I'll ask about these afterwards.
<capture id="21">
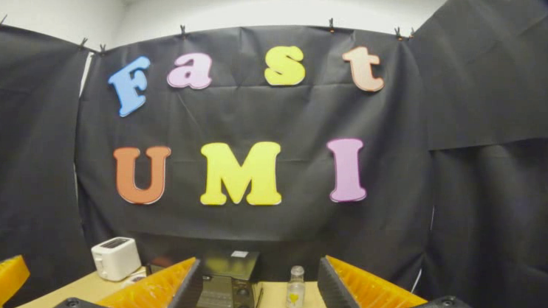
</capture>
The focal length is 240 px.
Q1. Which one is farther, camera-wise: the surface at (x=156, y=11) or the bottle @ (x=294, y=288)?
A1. The surface at (x=156, y=11)

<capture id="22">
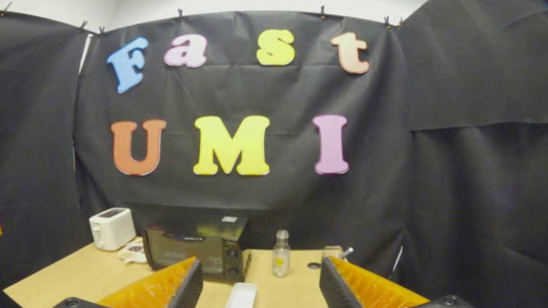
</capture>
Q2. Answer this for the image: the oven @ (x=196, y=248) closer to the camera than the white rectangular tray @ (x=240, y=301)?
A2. No

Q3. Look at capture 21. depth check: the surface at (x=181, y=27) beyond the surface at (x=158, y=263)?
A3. Yes

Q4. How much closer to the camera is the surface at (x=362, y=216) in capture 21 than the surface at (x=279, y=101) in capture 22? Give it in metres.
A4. 0.146 m

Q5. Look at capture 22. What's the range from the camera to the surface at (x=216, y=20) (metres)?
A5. Around 1.091 m

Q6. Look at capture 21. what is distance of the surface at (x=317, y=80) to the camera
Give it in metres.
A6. Around 1.057 m

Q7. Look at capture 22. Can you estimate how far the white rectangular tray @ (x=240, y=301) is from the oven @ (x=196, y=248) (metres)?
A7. Around 0.241 m

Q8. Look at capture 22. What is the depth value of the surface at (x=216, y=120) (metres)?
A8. Around 1.075 m

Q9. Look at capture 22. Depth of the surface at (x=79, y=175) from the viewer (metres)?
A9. Around 1.001 m

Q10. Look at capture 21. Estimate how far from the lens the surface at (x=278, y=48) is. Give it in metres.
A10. Around 1.084 m

